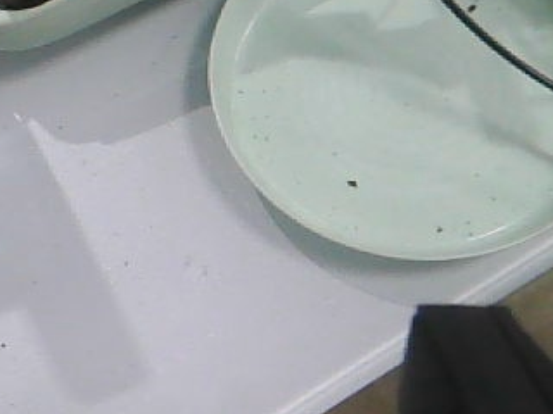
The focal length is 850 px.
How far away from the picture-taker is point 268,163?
0.389 metres

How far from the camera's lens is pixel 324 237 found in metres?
0.383

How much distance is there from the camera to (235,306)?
0.372 m

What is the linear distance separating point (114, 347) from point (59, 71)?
5.59 inches

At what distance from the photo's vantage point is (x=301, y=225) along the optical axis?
385 mm

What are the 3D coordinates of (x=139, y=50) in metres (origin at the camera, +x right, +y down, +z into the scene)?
(-0.069, -0.078, 0.417)

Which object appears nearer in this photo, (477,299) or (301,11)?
(477,299)

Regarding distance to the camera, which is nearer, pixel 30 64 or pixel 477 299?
pixel 477 299

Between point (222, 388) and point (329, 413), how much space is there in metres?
0.045

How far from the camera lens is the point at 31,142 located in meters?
0.399

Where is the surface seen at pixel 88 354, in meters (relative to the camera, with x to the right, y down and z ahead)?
(-0.081, 0.064, 0.365)

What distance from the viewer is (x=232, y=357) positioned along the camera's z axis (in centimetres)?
36.5

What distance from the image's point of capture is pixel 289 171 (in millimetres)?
388

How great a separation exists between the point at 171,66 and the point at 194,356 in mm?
143

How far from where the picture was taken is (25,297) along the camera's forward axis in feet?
1.223

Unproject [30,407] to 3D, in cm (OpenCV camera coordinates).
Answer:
(-10.4, 8.5, 35.6)

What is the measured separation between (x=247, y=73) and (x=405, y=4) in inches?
3.37

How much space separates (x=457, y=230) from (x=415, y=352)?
0.275 metres

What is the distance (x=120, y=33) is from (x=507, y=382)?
357 mm

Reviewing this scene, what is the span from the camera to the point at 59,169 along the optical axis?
39.4 cm
